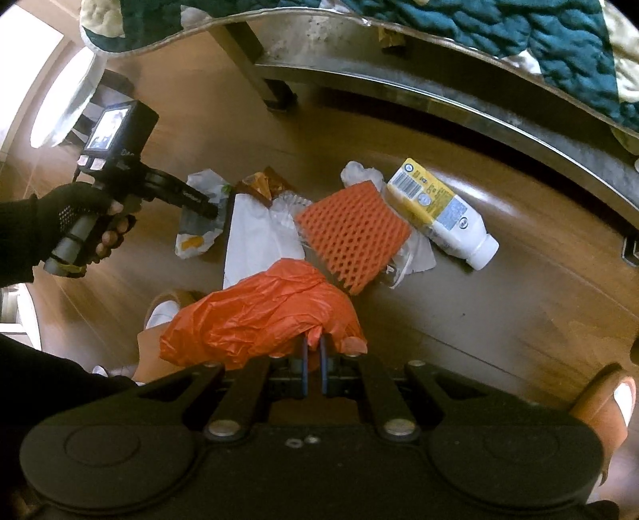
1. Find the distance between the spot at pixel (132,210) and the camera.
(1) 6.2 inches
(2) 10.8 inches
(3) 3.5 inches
2
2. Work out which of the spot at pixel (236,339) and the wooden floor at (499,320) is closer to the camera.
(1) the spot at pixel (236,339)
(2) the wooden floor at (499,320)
1
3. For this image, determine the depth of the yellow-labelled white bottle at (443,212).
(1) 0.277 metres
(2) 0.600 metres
1
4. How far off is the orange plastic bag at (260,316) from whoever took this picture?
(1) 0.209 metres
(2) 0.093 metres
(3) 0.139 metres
3
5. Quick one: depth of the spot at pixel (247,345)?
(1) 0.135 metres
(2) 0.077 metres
1
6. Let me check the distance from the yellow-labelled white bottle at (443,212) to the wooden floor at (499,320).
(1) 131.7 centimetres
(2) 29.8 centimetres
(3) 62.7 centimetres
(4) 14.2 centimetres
4
